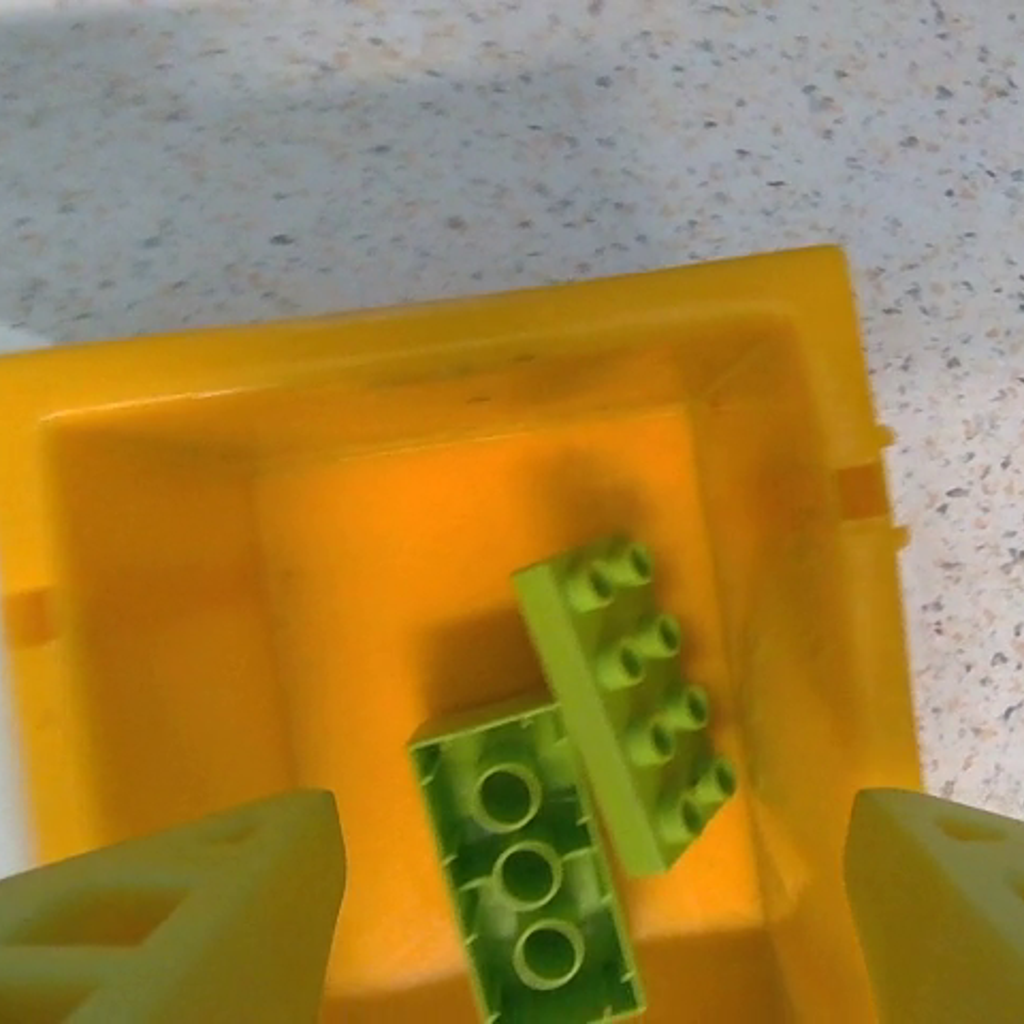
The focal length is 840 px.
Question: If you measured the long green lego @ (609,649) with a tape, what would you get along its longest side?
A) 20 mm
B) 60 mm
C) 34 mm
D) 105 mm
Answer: B

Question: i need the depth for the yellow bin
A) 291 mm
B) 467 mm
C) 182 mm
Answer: C

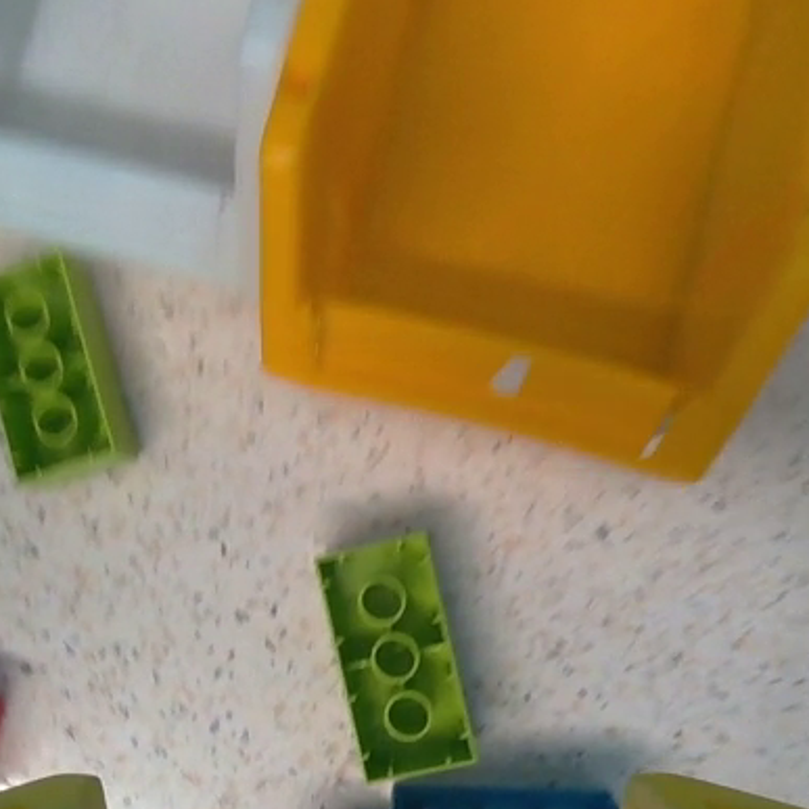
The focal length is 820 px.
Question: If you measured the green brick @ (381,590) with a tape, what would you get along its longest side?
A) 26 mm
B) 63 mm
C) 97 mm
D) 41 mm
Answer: B

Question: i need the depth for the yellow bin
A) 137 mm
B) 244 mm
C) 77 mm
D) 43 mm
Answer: B

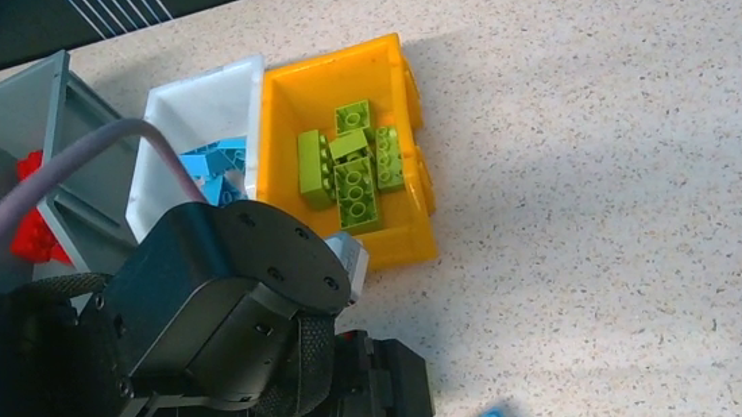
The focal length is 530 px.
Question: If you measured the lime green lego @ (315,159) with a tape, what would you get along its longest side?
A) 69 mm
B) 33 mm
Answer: A

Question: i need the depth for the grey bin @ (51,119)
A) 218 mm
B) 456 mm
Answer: B

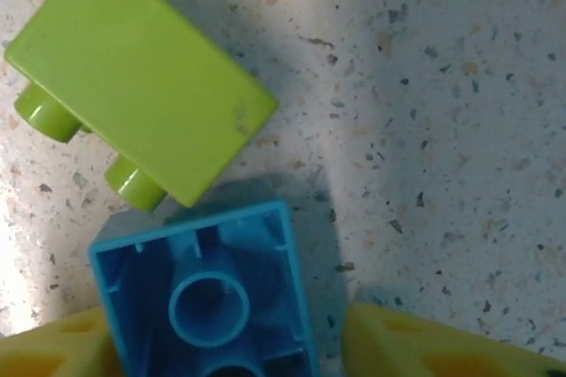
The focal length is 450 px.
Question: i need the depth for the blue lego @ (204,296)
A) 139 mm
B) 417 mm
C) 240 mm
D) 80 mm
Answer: D

